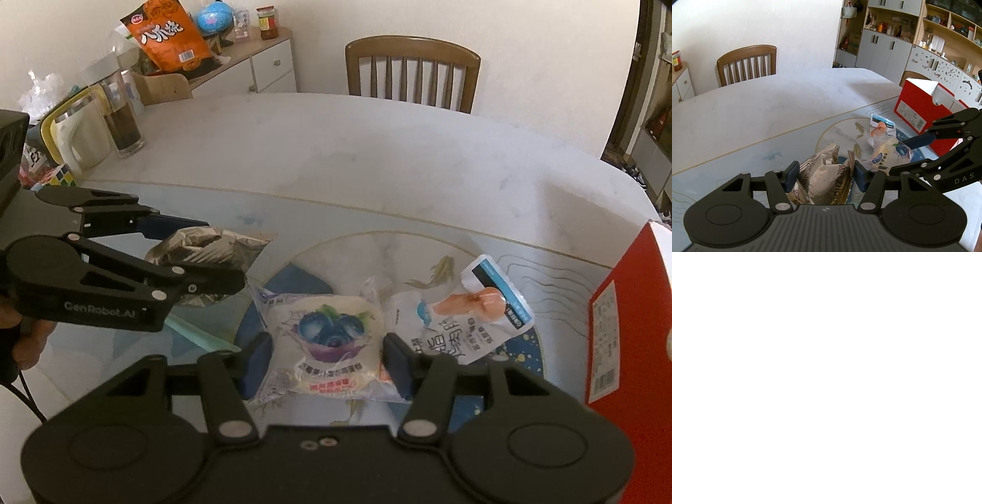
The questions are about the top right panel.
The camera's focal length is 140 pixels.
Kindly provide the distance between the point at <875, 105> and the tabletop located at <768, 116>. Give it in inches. 12 in
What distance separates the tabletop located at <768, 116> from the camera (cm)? 31 cm
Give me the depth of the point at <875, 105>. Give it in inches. 17 in
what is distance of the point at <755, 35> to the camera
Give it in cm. 81 cm
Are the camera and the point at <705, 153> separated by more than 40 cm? No
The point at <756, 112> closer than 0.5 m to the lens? Yes
